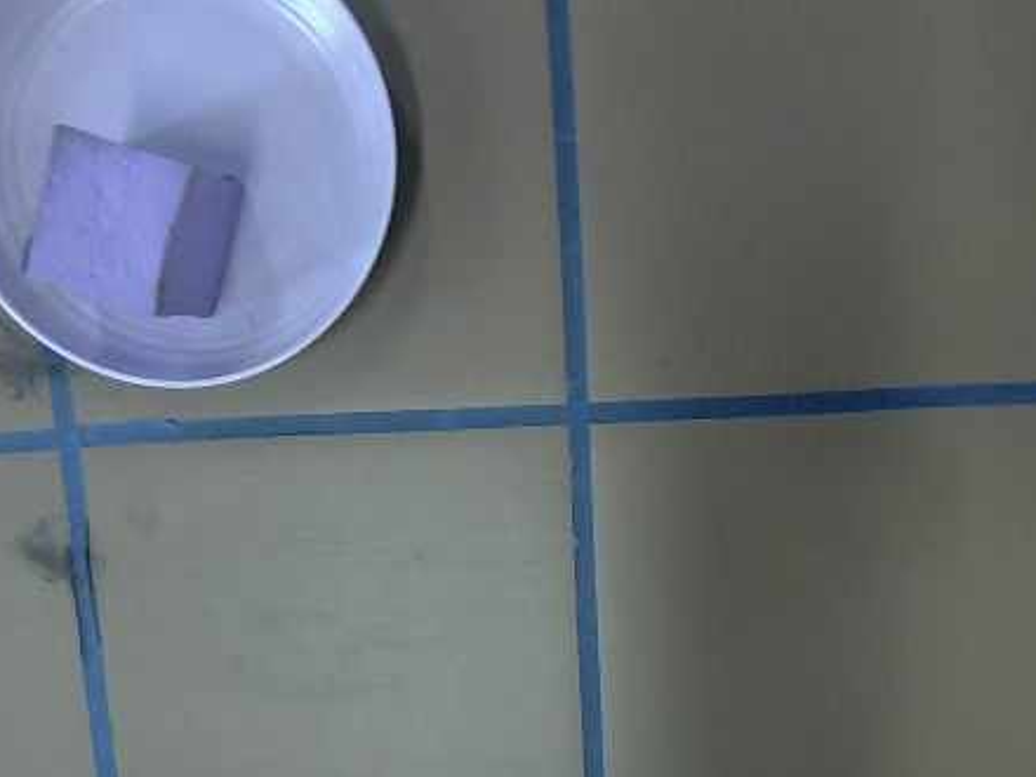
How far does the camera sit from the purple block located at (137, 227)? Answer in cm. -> 43.2 centimetres.
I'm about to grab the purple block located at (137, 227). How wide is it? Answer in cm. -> 7.7 centimetres.
